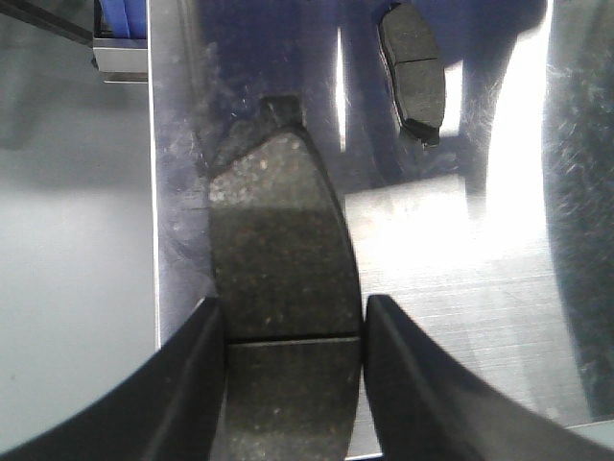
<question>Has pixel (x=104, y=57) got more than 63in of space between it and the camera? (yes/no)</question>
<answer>no</answer>
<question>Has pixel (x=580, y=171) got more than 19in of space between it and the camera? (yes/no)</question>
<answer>no</answer>
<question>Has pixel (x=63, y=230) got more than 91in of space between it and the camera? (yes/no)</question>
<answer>no</answer>
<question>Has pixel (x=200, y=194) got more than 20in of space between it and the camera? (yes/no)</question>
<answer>no</answer>
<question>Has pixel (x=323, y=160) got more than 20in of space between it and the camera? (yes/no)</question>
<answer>no</answer>
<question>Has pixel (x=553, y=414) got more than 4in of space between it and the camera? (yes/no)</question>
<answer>yes</answer>
